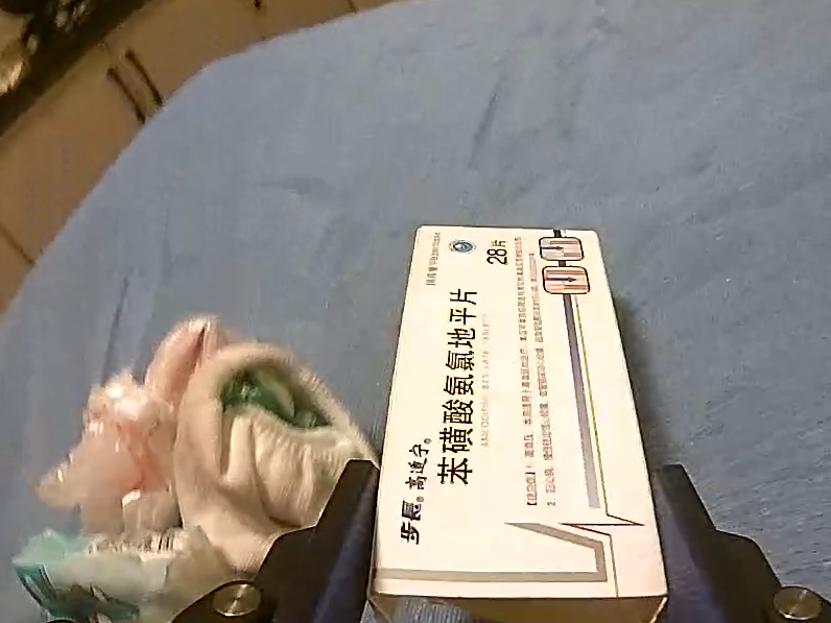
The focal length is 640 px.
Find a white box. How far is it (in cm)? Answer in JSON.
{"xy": [513, 496], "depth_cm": 10.6}
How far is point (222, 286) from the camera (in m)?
0.269
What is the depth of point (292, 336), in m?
0.232
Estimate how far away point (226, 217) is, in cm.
31.1
